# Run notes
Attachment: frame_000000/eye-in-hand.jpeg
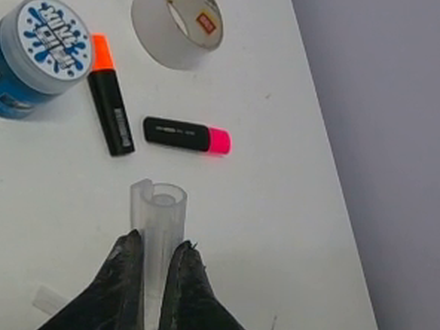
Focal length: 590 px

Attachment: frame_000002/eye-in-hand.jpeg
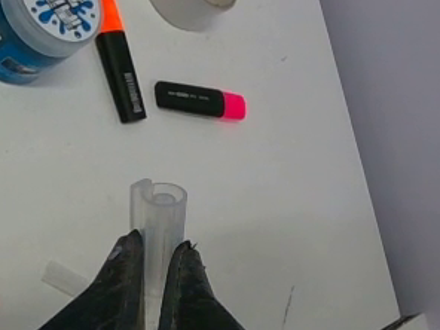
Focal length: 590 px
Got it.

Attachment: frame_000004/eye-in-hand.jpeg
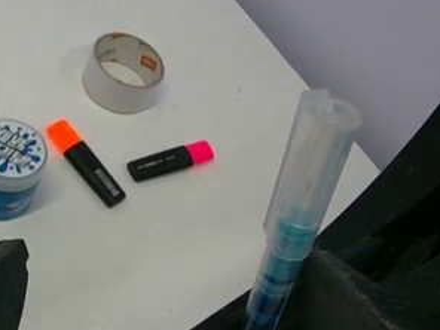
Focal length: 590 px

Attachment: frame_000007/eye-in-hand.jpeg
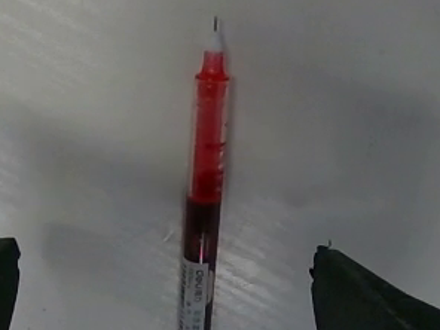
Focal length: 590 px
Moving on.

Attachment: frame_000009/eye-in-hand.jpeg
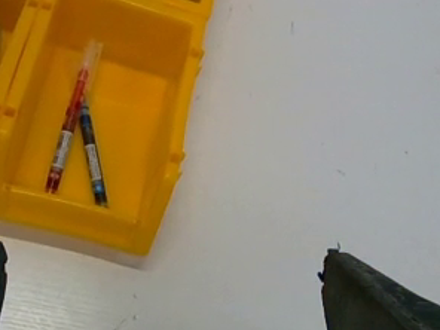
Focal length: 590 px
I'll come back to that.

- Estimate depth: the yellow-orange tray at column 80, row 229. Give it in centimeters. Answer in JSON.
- {"answer_cm": 40}
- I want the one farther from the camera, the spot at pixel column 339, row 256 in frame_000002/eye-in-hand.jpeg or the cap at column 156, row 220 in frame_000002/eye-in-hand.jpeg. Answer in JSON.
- {"answer": "spot at pixel column 339, row 256 in frame_000002/eye-in-hand.jpeg"}
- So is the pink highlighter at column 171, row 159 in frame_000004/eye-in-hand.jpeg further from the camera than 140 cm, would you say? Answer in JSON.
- {"answer": false}
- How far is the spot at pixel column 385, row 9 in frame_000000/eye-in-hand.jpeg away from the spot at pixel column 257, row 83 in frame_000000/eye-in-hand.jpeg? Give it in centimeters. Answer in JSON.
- {"answer_cm": 23}
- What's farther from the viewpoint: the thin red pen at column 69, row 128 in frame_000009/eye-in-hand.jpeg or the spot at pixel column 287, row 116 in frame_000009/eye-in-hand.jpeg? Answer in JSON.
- {"answer": "spot at pixel column 287, row 116 in frame_000009/eye-in-hand.jpeg"}
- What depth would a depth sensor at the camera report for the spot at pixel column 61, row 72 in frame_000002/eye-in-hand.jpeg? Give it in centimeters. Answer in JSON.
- {"answer_cm": 44}
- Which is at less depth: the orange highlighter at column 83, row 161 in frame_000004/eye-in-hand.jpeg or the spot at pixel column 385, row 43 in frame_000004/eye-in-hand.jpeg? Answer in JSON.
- {"answer": "orange highlighter at column 83, row 161 in frame_000004/eye-in-hand.jpeg"}
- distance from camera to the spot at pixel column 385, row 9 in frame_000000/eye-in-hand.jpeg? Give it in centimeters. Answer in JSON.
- {"answer_cm": 80}
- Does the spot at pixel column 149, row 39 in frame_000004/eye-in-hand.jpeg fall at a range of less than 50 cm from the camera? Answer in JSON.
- {"answer": false}
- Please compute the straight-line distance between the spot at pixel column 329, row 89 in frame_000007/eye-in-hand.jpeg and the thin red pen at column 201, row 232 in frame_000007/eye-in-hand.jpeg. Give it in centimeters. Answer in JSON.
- {"answer_cm": 5}
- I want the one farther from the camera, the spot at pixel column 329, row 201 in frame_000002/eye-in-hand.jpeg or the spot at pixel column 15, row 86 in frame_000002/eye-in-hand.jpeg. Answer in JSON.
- {"answer": "spot at pixel column 329, row 201 in frame_000002/eye-in-hand.jpeg"}
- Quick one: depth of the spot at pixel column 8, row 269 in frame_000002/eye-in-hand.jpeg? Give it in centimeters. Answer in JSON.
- {"answer_cm": 36}
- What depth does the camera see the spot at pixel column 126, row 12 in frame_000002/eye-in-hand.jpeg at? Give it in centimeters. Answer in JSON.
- {"answer_cm": 51}
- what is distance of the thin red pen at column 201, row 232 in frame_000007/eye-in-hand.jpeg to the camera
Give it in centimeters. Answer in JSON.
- {"answer_cm": 16}
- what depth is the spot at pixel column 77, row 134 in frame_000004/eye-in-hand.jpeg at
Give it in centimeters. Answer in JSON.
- {"answer_cm": 62}
